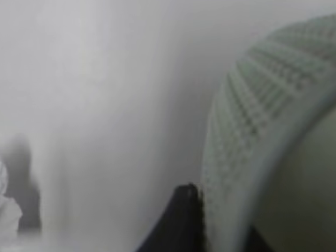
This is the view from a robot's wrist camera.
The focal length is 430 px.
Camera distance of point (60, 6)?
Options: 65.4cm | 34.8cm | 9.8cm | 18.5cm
18.5cm
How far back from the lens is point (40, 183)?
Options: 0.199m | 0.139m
0.199m
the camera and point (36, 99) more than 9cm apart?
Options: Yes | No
Yes
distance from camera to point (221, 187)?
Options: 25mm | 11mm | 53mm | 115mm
115mm
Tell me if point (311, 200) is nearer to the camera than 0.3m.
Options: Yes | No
Yes
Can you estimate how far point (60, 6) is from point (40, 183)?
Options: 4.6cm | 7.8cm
7.8cm
